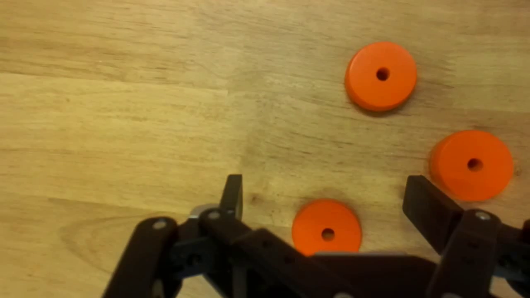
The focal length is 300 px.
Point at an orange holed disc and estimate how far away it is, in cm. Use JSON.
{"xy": [472, 162], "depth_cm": 15.9}
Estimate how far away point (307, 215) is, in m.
0.16
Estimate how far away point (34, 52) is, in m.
0.20
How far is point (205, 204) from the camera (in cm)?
17.9
